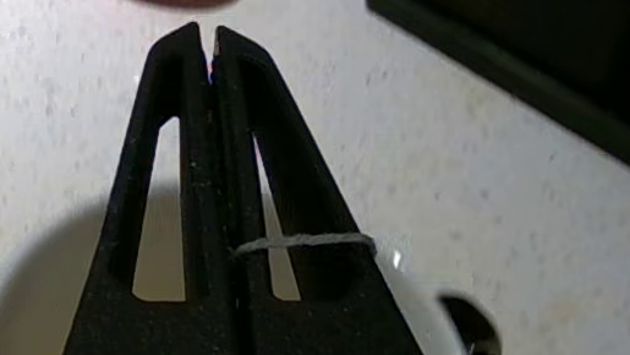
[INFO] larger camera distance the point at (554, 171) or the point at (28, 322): The point at (554, 171)
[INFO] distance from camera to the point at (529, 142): 0.37 meters
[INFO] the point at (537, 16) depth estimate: 0.36 meters
